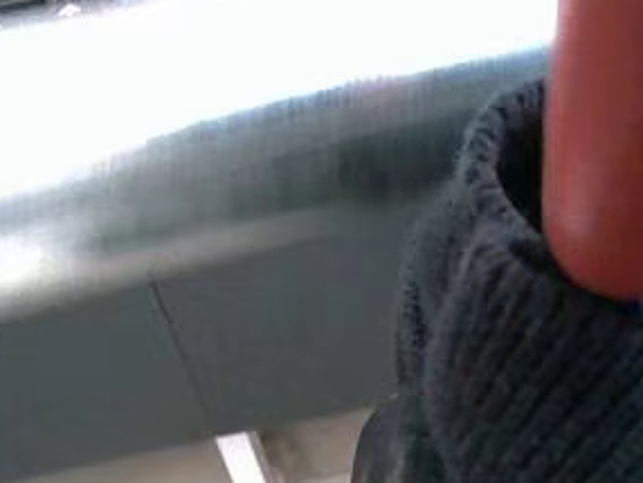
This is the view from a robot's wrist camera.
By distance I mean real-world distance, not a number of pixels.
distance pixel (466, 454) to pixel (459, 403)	0.3 centimetres
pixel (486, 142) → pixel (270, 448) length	102.9 centimetres
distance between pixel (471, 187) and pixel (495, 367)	1.4 centimetres
